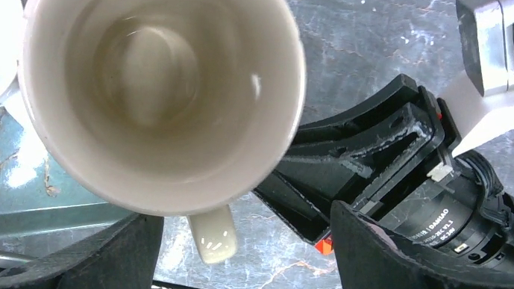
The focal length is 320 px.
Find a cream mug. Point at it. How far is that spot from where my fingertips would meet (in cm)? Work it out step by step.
Where the fingertips would meet: at (245, 209), depth ≈ 14.9 cm
Cream mug: at (162, 75), depth ≈ 23.1 cm
Ahead = object depth − fingertip depth = 23.1 − 14.9 = 8.2 cm
Right of the fingertips ≈ -6.1 cm
Down from the fingertips ≈ -8.6 cm
Total distance = √(ahead² + right² + down²) = √(8.2² + (-6.1)² + (-8.6)²) = 13.4 cm
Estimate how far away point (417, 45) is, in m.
0.30
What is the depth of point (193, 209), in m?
0.12
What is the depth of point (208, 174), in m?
0.13
